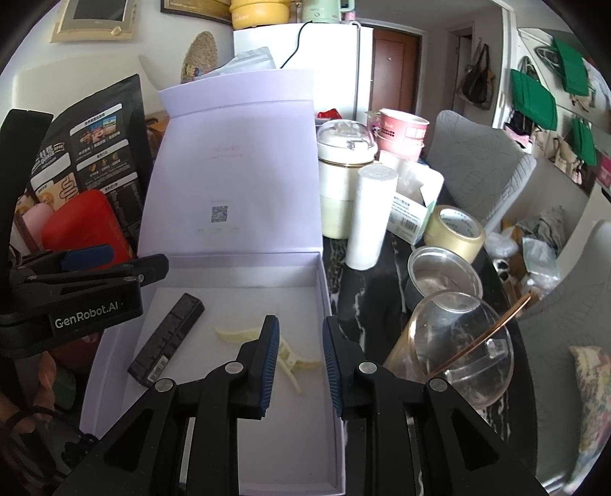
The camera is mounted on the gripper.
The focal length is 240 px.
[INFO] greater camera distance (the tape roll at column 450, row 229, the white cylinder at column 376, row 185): The tape roll.
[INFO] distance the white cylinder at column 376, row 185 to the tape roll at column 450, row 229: 0.16 m.
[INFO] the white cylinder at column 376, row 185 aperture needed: 0.04 m.
